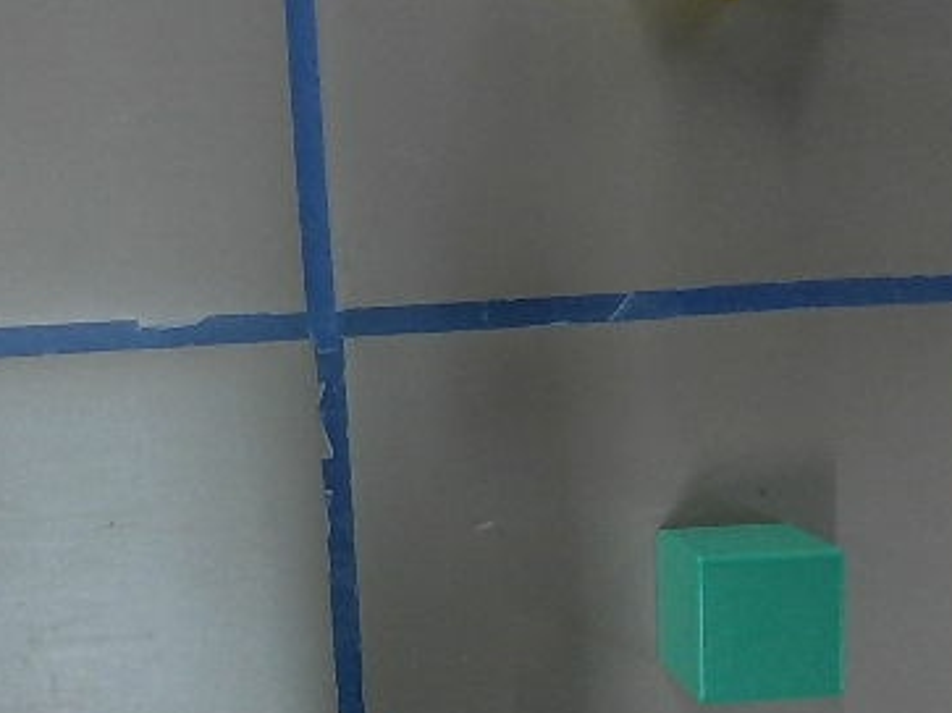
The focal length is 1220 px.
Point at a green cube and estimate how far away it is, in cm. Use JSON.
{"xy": [751, 591], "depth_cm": 38.9}
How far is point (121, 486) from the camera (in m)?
0.42
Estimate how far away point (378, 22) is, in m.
0.41
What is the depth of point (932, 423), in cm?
43.8
